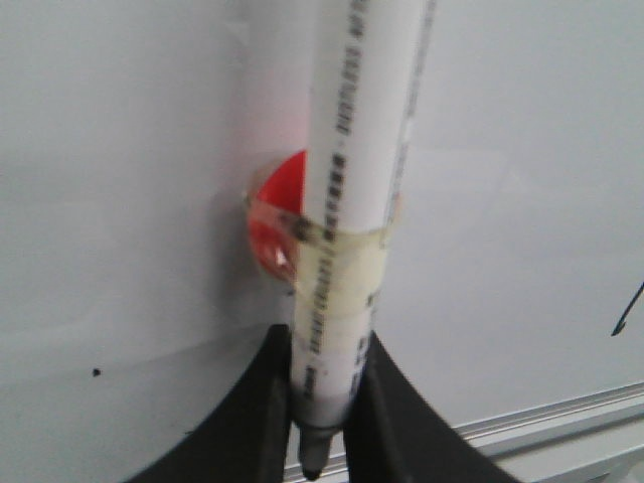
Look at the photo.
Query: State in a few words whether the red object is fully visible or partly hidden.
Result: Partly hidden
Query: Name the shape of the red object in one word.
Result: Round
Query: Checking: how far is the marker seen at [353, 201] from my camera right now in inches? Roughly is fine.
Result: 3 inches
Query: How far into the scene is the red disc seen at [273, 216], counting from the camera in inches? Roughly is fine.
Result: 4 inches
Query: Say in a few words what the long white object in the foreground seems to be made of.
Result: Smooth plastic
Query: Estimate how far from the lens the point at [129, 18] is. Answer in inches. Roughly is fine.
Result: 3 inches
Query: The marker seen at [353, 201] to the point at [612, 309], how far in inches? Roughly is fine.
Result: 6 inches
